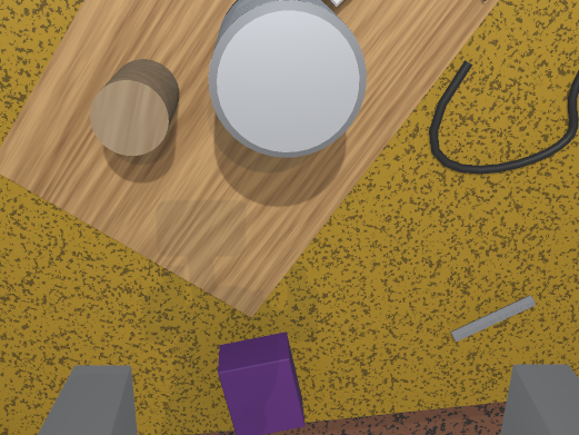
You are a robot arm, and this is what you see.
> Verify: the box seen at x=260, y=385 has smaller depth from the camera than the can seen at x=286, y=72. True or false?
false
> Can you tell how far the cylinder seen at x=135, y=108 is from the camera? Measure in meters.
roughly 0.355 m
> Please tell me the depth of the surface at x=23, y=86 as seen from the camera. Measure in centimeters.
roughly 41.0 cm
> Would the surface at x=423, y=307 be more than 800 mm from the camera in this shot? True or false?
false
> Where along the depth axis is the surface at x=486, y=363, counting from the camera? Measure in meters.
roughly 0.515 m
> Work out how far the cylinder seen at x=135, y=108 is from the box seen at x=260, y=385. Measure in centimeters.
roughly 21.9 cm
